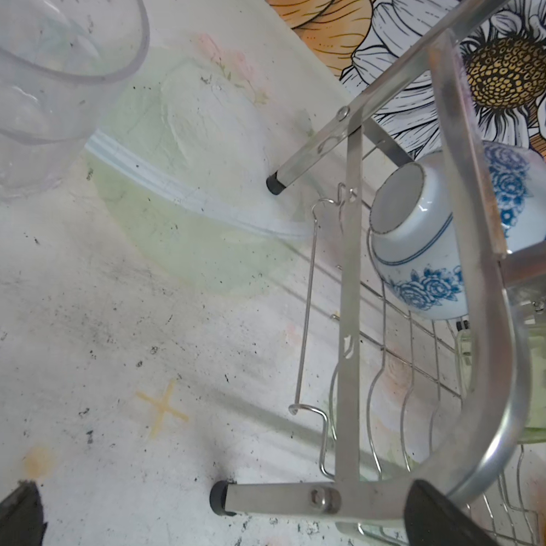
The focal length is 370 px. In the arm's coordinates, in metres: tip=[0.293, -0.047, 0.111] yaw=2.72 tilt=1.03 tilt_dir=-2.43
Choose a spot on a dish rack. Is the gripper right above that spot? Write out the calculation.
Dish rack: at (540, 281)
Spot straight below the gripper: (96, 494)
Error right in the picture ≈ 0.077 m
Error up in the picture ≈ 0.056 m
Picture right, in the arm's axes = (cos(yaw), sin(yaw)) = (cos(2.72), sin(2.72)) = (-0.912, 0.409)
Picture up, in the arm's axes = (-sin(yaw), cos(yaw)) = (-0.409, -0.912)
Move = error right · picture right + error up · picture up = 0.077 · (-0.912, 0.409) + 0.056 · (-0.409, -0.912) = (-0.093, -0.020) m
Target = tip + move = (0.293, -0.047) + (-0.093, -0.020) = (0.200, -0.067) m
Distance to move = √((-0.093)² + (-0.020)²) = 0.095 m
Lined up (within 0.02 m)? 0.095 ≥ 0.02, so no
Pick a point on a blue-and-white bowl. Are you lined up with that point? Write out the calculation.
Blue-and-white bowl: at (412, 233)
Spot straight below the gripper: (96, 494)
Error right in the picture ≈ 0.144 m
Error up in the picture ≈ 0.131 m
Picture right, in the arm's axes = (cos(yaw), sin(yaw)) = (cos(2.72), sin(2.72)) = (-0.912, 0.409)
Picture up, in the arm's axes = (-sin(yaw), cos(yaw)) = (-0.409, -0.912)
Move = error right · picture right + error up · picture up = 0.144 · (-0.912, 0.409) + 0.131 · (-0.409, -0.912) = (-0.185, -0.061) m
Target = tip + move = (0.293, -0.047) + (-0.185, -0.061) = (0.108, -0.108) m
Distance to move = √((-0.185)² + (-0.061)²) = 0.195 m
Lined up (within 0.02 m)? 0.195 ≥ 0.02, so no
